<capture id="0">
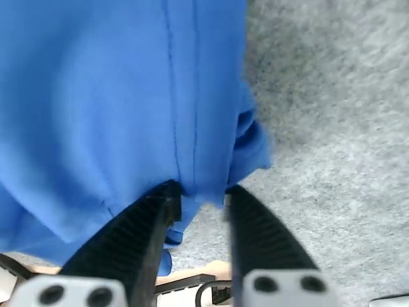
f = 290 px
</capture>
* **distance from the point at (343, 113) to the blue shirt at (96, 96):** 94 mm
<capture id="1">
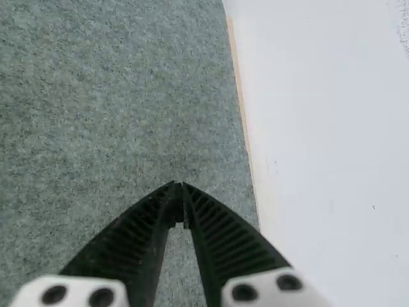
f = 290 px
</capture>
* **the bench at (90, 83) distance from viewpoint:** 304 mm
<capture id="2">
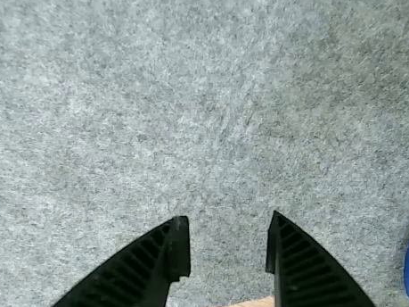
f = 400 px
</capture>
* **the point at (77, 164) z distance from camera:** 197 mm
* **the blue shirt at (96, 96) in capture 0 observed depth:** 102 mm
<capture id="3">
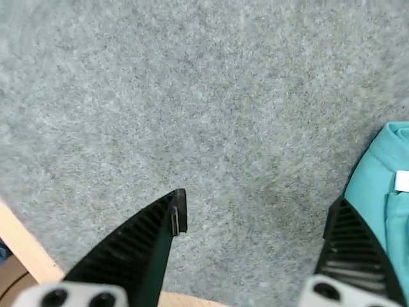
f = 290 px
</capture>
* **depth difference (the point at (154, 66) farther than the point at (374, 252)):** 109 mm
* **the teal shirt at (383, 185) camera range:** 199 mm
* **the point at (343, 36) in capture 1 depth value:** 339 mm
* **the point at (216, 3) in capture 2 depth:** 166 mm
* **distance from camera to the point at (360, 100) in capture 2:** 184 mm
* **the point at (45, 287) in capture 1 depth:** 73 mm
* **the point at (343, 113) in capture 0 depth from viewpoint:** 114 mm
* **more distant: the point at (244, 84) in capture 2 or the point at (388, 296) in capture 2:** the point at (388, 296) in capture 2
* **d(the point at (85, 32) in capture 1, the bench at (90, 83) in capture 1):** 58 mm
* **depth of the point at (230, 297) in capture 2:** 230 mm
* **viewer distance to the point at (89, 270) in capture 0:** 79 mm
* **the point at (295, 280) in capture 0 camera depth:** 75 mm
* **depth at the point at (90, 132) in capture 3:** 206 mm
